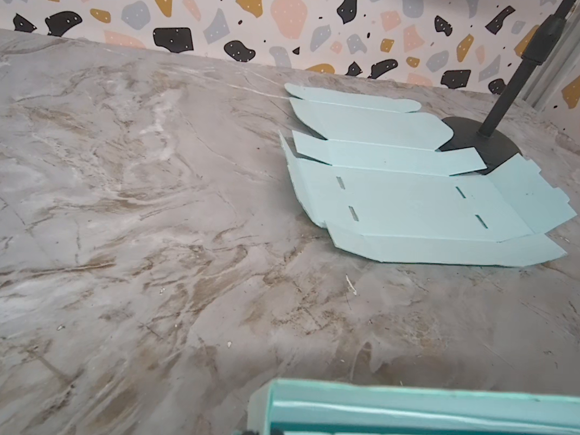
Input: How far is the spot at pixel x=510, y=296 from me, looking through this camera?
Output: 328 millimeters.
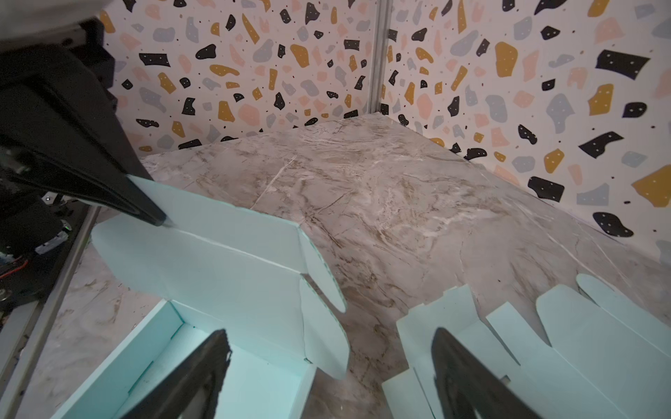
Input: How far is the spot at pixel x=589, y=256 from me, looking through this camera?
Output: 328 millimeters.
